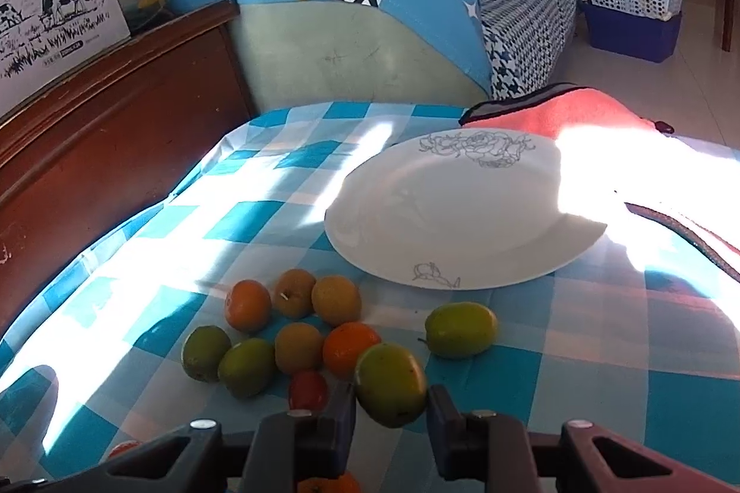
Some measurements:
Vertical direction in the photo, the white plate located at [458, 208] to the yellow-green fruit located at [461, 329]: down.
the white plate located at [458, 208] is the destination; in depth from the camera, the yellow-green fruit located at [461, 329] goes farther
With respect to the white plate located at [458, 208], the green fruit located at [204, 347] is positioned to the left in the frame.
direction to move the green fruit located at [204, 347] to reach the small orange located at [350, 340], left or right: right
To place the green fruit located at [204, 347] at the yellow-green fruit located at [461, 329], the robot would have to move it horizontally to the right in the image.
